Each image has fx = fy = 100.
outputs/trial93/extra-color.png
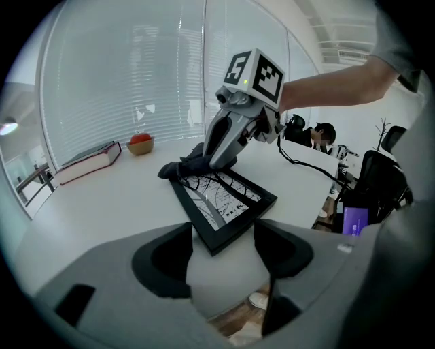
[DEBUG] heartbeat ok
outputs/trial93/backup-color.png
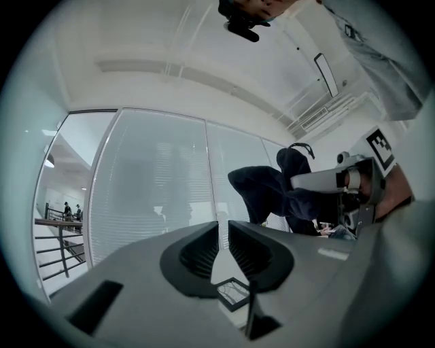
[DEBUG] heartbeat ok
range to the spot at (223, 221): 0.89 meters.
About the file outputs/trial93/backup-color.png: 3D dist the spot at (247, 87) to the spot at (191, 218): 2.58 meters.
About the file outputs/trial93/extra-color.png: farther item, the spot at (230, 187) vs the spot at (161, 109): The spot at (161, 109).
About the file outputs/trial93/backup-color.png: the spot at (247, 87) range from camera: 1.81 meters.
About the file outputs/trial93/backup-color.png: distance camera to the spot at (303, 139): 2.76 meters.
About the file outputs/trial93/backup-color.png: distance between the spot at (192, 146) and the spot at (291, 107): 2.98 meters.
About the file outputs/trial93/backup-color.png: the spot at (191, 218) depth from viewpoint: 0.79 meters.
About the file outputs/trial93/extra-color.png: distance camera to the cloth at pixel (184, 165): 0.17 meters.
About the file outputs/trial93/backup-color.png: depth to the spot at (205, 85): 1.66 meters.
